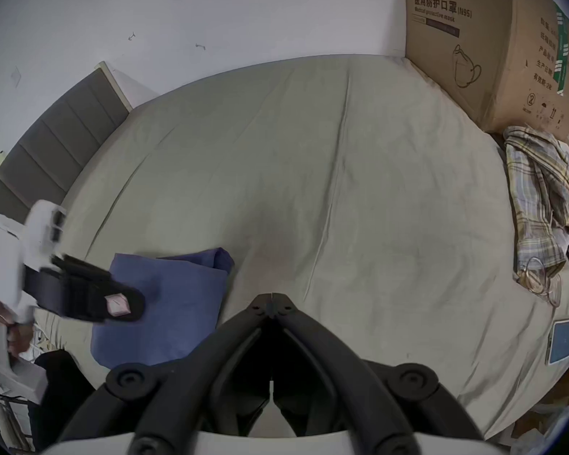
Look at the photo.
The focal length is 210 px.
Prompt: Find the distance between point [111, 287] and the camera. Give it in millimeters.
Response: 143 millimeters

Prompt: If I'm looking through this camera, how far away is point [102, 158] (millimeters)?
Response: 566 millimeters

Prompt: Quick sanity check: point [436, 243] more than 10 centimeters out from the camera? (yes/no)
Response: yes

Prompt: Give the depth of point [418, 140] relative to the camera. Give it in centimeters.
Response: 31.8 centimeters

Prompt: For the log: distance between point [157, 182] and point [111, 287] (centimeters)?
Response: 30.6 centimeters

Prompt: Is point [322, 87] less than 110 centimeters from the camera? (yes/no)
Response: yes

